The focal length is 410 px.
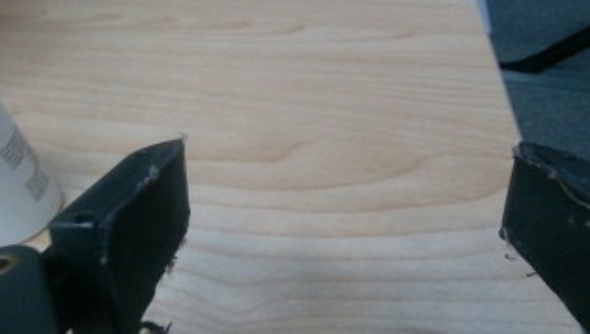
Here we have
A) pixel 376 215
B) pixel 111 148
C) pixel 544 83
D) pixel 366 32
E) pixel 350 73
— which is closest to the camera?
pixel 376 215

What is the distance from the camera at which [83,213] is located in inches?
2.59

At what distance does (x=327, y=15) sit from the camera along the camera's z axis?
24.4 centimetres

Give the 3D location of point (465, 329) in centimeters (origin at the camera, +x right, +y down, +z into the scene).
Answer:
(4.9, 4.7, 11.8)

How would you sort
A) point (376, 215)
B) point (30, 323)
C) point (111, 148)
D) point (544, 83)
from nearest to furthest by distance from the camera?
point (30, 323), point (376, 215), point (111, 148), point (544, 83)

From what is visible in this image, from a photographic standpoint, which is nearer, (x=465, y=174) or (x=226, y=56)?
(x=465, y=174)

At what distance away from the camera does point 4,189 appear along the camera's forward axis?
0.424 ft

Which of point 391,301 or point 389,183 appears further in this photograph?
point 389,183

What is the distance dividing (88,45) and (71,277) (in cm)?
20.1

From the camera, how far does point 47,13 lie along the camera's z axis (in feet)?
0.83

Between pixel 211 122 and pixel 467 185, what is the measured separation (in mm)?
110

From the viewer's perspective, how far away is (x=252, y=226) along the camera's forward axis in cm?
14.4

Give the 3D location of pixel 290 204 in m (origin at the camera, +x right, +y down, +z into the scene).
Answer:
(-0.002, 0.014, 0.150)

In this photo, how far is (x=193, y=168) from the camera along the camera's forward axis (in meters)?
0.16

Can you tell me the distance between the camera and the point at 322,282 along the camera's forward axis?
129 millimetres

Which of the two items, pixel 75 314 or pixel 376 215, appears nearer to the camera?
pixel 75 314

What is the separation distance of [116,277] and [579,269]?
0.265 ft

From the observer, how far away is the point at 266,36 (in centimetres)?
23.0

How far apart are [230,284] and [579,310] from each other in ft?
0.30

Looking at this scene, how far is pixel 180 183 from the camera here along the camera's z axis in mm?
93

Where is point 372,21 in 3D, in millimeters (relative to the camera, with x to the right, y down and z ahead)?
(47, -88, 240)

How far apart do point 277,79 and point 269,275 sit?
10.6 centimetres

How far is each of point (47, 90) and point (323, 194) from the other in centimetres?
15.0
